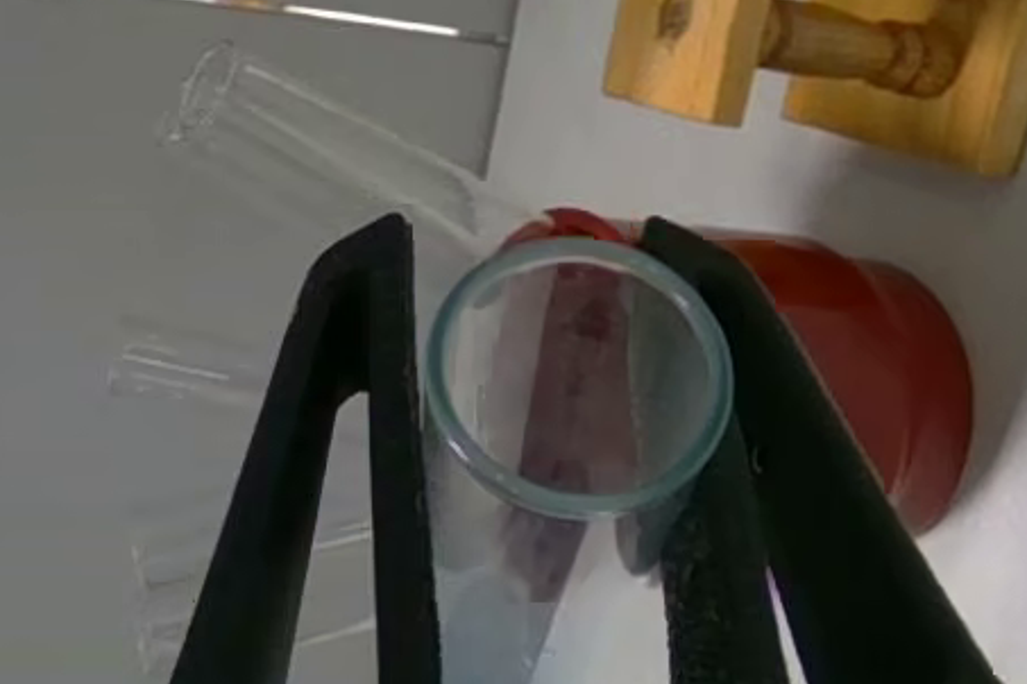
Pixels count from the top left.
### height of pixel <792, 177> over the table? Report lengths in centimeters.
0.0 centimeters

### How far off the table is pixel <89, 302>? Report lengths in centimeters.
13.5 centimeters

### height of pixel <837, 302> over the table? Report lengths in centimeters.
3.8 centimeters

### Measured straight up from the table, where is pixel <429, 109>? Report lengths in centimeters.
2.5 centimeters

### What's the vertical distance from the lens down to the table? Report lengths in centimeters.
26.4 centimeters

